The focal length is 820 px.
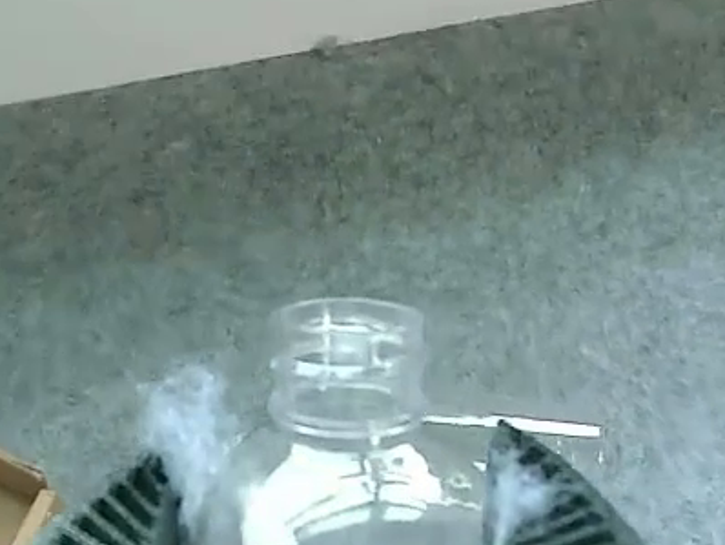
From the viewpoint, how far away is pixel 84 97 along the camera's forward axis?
401mm

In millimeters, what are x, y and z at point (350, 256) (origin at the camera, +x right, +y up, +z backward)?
(-6, 8, -379)

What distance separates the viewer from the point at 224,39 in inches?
15.75

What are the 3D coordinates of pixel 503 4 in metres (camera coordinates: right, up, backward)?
(0.073, 0.139, -0.449)

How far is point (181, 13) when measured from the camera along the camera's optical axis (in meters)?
0.375

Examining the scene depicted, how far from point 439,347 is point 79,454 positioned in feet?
0.525

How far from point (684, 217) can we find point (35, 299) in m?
0.303

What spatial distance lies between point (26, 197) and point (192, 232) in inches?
3.14

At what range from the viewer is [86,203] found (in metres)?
0.376

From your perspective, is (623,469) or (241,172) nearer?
(623,469)

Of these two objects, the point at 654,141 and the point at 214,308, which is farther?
the point at 654,141

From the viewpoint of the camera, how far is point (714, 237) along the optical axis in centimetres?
40.6

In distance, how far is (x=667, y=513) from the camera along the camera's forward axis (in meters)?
0.343

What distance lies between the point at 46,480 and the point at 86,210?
0.137 m

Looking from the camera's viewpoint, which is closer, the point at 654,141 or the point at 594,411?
the point at 594,411

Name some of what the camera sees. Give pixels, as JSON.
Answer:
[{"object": "bottle", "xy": [339, 414]}]

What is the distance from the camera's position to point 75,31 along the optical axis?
362mm

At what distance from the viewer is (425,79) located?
16.90 inches
